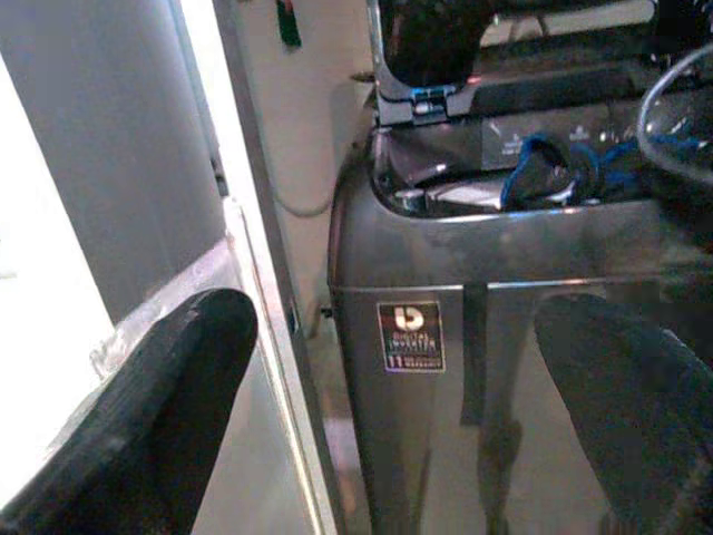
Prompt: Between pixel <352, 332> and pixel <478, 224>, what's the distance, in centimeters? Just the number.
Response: 13.3

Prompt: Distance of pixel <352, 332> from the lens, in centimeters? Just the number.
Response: 36.7

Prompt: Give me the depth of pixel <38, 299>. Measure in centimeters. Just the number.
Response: 17.8

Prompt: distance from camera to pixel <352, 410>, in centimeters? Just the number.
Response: 40.4

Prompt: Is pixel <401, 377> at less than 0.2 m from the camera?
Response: No.

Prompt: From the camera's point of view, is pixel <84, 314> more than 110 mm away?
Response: Yes.

